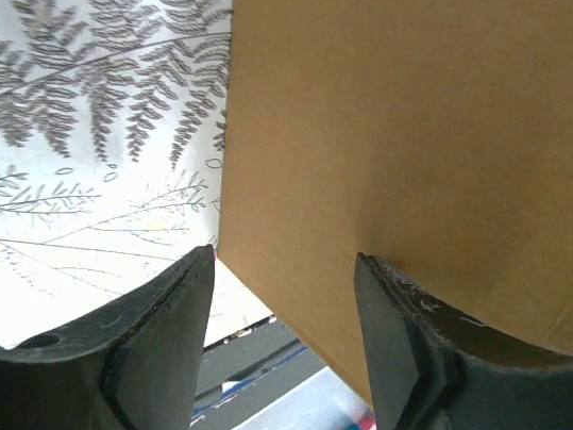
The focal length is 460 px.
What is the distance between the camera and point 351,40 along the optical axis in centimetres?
12.7

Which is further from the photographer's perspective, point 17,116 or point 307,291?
point 307,291

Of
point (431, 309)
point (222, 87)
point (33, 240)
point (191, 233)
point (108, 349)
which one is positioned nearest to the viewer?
point (108, 349)

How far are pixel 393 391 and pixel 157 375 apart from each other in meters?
0.054

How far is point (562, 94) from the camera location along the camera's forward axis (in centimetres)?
9.3

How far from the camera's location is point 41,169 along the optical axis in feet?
0.474

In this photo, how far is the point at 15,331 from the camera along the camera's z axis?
6.79 inches

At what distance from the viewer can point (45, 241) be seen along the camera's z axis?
0.160m

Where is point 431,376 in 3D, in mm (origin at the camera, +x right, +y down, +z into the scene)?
(25, 28, 79)

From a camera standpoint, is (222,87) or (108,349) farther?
(222,87)

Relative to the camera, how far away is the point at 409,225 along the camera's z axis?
0.133 m

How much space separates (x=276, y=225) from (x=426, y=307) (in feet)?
0.315

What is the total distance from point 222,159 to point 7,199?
84 mm

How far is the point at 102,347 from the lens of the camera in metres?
0.071

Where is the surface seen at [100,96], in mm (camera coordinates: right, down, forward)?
(-59, -37, 144)

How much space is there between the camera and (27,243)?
0.509 feet

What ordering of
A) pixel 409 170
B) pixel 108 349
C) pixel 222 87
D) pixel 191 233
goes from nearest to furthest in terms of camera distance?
pixel 108 349 < pixel 409 170 < pixel 222 87 < pixel 191 233

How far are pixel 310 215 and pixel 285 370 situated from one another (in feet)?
0.848

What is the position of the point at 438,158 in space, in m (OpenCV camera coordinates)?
(0.040, -0.015, 0.119)

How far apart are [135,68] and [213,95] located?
35mm

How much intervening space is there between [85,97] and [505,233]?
0.416ft

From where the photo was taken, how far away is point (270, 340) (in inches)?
13.27

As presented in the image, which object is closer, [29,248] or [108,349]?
[108,349]
